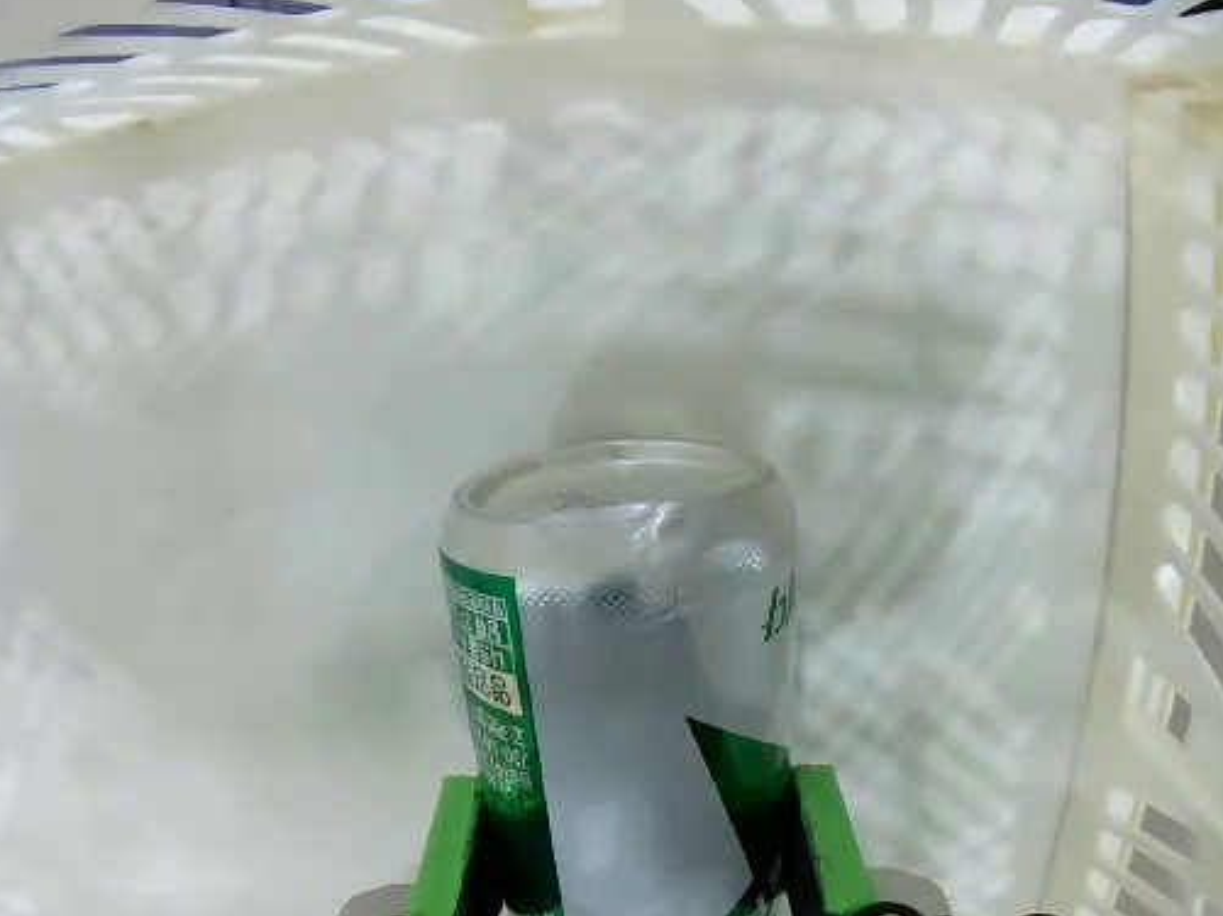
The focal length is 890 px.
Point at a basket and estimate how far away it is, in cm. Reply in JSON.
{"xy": [1043, 267], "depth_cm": 14.0}
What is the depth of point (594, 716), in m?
0.117
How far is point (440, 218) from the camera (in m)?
0.134
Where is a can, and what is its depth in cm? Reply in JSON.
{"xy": [621, 572], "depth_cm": 11.2}
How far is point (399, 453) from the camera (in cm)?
15.1
